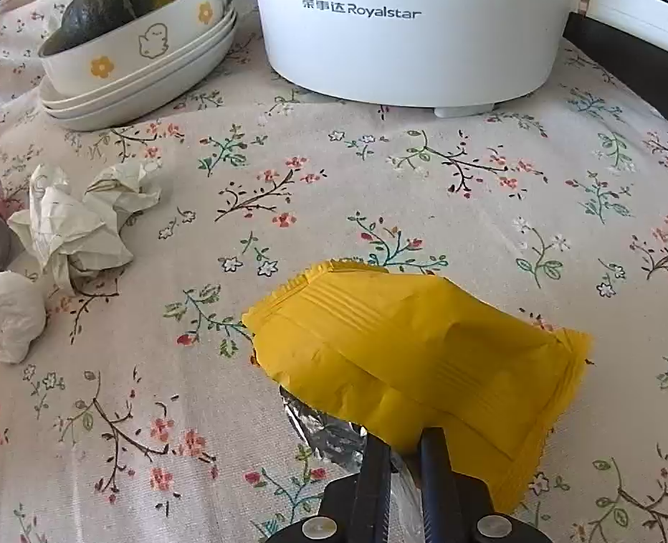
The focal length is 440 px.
What's the depth to the point at column 260, row 372 in centimetres?

Approx. 16.8 centimeters.

How far back from the lens is the point at column 439, row 9 in centimetres?

Approx. 19.4 centimeters.

How far off is the point at column 441, row 261 from whoever took this picture in centimetres?

Approx. 19.2 centimeters.

So how far away from us is the point at column 76, row 273 in this picture in centimetres?

Approx. 20.0 centimeters.

Give me the depth of the point at column 636, row 529. Give it in centimetres.

Approx. 11.1 centimeters.

Which sits in front relative to the camera, the point at column 92, row 100 or the point at column 352, row 410?

The point at column 352, row 410.

